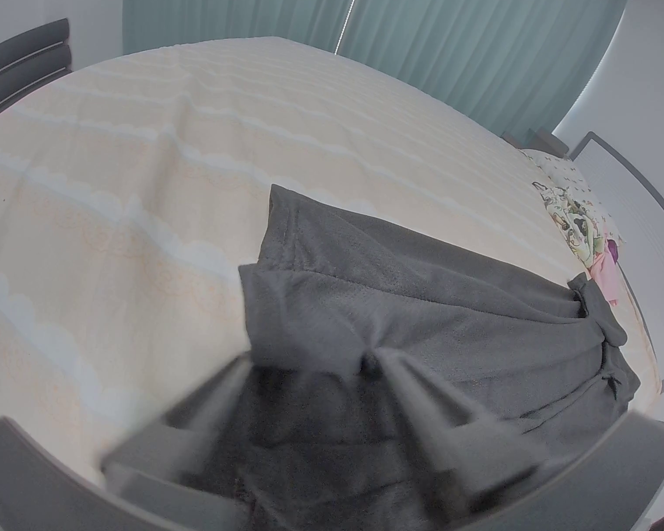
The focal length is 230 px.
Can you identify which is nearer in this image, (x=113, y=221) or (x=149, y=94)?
(x=113, y=221)

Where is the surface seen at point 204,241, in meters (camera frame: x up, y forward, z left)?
(0.012, 0.109, 0.068)

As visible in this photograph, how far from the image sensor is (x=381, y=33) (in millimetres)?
902

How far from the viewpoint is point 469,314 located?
152mm

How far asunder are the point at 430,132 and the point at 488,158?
8.85 inches

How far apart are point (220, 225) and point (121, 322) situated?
71mm

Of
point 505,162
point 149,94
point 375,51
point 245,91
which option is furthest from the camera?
point 375,51

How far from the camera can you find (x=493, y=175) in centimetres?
39.0

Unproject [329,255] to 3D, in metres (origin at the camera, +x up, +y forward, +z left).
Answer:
(0.006, 0.135, 0.001)

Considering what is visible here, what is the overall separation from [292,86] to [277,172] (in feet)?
0.84

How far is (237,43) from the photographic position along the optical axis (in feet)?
1.50

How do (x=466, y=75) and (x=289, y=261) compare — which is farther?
(x=466, y=75)

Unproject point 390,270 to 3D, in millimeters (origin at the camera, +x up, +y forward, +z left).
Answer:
(-4, 144, -37)

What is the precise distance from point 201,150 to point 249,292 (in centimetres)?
12.4

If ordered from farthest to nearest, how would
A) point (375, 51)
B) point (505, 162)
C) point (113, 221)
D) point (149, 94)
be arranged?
point (375, 51), point (505, 162), point (149, 94), point (113, 221)

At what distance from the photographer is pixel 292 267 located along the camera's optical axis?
0.13 metres

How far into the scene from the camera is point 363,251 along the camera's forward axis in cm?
14.5

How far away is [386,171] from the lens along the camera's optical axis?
21.8 cm

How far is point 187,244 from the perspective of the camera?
0.10 meters

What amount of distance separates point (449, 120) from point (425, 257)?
709 millimetres

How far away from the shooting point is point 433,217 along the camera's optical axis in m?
0.20

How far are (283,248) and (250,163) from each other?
0.08 metres

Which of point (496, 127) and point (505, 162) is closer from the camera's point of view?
point (505, 162)
